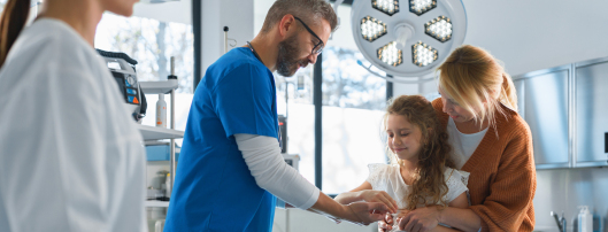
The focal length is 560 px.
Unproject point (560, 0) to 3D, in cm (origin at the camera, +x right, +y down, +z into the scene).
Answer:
(224, -101, 481)

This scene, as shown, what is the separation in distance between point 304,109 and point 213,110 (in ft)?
14.4

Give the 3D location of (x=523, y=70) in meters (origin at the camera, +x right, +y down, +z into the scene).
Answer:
(2.01, -0.42, 5.06)

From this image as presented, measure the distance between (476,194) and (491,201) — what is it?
0.07 meters

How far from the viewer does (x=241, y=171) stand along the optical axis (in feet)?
4.54

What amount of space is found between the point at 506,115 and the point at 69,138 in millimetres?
1383

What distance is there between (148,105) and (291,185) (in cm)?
356

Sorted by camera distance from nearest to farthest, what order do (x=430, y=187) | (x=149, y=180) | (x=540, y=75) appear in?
(x=430, y=187) < (x=149, y=180) < (x=540, y=75)

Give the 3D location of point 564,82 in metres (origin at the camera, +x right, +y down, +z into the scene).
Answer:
(2.09, -0.27, 4.42)

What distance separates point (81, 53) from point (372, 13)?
136 centimetres

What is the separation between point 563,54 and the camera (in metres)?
4.73

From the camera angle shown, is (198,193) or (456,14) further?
(456,14)

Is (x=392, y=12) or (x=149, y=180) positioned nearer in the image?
(x=392, y=12)

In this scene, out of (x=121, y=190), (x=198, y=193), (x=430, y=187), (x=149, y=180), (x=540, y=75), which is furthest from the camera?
(x=540, y=75)

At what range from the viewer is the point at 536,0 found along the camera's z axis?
502 cm

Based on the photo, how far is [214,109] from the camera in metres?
1.40

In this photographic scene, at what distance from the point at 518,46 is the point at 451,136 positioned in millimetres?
3774

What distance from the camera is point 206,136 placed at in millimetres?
1399

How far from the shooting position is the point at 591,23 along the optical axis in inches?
179

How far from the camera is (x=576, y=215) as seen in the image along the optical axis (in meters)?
4.65

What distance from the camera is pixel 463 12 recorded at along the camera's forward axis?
5.83 ft

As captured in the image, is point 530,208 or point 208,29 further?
point 208,29

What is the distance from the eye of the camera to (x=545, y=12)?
4.93m
